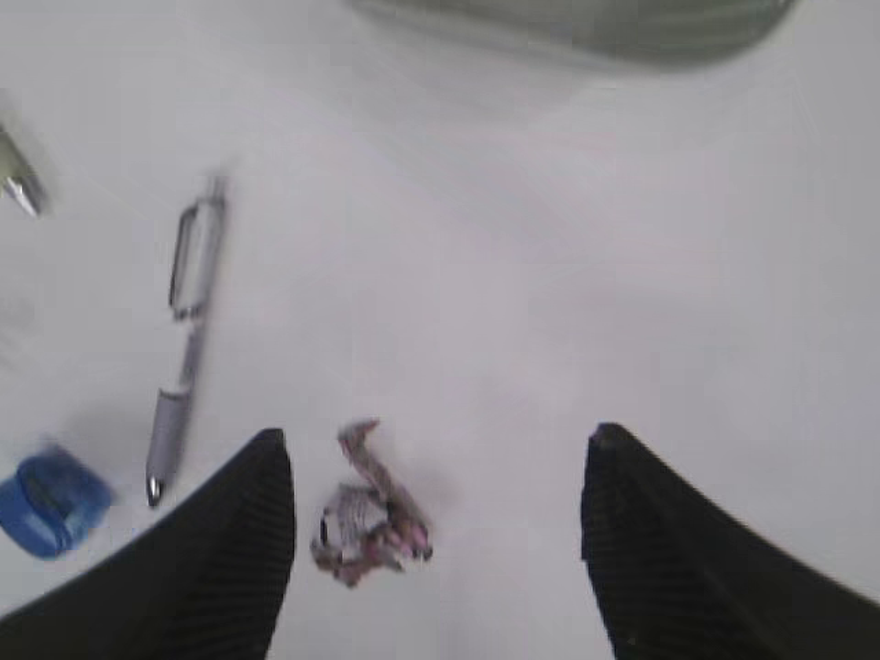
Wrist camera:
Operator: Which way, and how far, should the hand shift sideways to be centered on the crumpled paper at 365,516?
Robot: left 2.8 centimetres
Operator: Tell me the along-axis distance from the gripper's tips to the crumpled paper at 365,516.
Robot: 12.5 centimetres
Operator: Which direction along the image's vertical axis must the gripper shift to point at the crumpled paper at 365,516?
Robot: down
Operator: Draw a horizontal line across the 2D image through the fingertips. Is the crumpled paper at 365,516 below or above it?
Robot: below
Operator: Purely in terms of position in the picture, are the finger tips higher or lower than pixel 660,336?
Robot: lower
